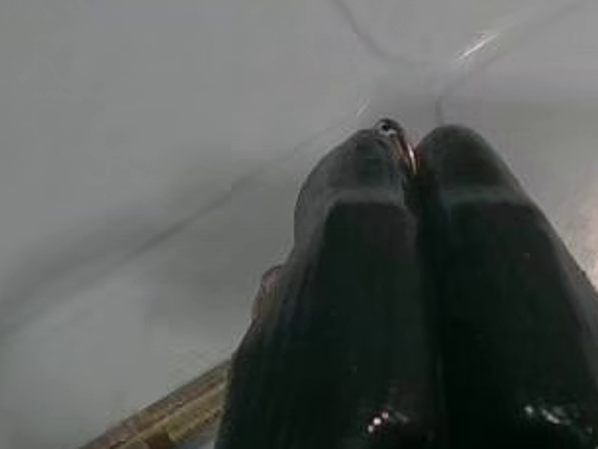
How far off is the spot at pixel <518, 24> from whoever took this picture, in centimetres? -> Roughly 13.3 centimetres.
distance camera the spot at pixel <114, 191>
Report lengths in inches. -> Around 5.1 inches.
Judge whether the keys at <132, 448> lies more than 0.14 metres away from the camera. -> No
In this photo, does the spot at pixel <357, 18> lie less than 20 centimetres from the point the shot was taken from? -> Yes
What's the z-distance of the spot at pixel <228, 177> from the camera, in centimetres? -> It's roughly 12.7 centimetres from the lens.
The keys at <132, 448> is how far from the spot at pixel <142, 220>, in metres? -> Close to 0.036 metres.
